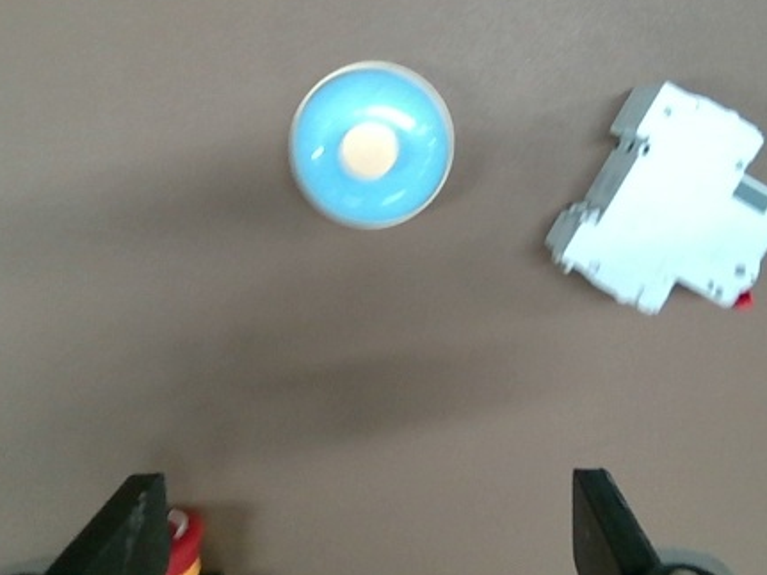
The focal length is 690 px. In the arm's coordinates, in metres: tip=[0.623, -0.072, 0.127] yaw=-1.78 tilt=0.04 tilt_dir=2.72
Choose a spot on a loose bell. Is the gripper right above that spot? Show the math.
Loose bell: at (371, 148)
Where the gripper would land: (388, 327)
Error right in the picture ≈ -0.004 m
Error up in the picture ≈ 0.077 m
Picture right, in the arm's axes = (cos(yaw), sin(yaw)) = (cos(-1.78), sin(-1.78)) = (-0.208, -0.978)
Picture up, in the arm's axes = (-sin(yaw), cos(yaw)) = (0.978, -0.208)
Move = error right × picture right + error up × picture up = -0.004 × (-0.208, -0.978) + 0.077 × (0.978, -0.208) = (0.076, -0.012) m
Goal = tip + move = (0.623, -0.072) + (0.076, -0.012) = (0.699, -0.084) m
Distance to move = √(0.076² + (-0.012)²) = 0.077 m
Lined up (within 0.02 m)? 0.077 ≥ 0.02, so no
